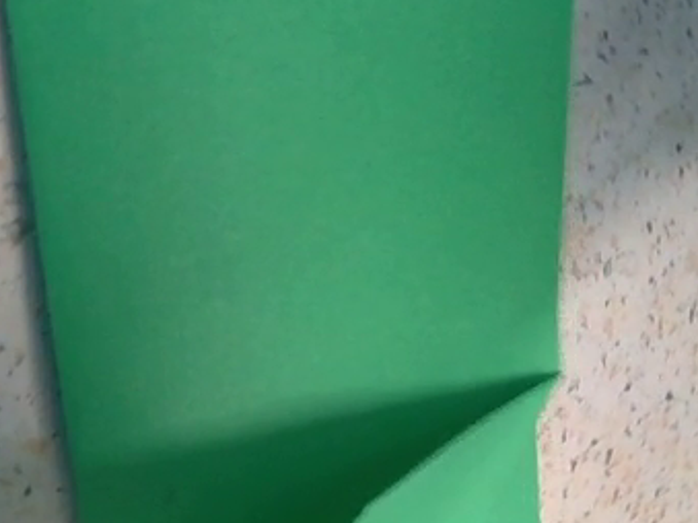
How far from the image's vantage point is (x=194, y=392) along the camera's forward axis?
109 mm

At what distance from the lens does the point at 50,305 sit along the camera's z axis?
9.6 cm

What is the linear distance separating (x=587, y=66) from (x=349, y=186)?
0.068m

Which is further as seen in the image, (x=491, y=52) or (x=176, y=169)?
(x=491, y=52)

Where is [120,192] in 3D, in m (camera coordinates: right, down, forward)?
(-0.029, -0.009, 0.103)

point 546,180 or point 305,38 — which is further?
point 546,180

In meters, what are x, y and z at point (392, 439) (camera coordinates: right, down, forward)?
(0.007, 0.030, 0.132)

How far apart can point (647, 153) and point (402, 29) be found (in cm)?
7.5

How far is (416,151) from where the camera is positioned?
137 millimetres

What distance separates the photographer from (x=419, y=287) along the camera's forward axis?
0.137 metres

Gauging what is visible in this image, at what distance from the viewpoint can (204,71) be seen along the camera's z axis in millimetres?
111

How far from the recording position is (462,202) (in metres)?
0.144

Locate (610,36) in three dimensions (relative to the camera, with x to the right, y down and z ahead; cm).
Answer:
(5.3, -4.5, 17.3)

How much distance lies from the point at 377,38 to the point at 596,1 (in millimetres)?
61

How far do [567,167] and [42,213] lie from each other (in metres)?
0.106

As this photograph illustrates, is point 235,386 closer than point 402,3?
Yes

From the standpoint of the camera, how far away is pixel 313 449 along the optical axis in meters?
0.122

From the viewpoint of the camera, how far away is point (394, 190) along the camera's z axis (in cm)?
13.4

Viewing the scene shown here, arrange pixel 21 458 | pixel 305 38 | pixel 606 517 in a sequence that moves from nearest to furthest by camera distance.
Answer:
pixel 21 458 → pixel 305 38 → pixel 606 517

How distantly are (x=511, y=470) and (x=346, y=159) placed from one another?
0.069 m

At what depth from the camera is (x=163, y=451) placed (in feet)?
0.346

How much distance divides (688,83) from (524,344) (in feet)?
0.264

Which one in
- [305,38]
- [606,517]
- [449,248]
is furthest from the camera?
[606,517]
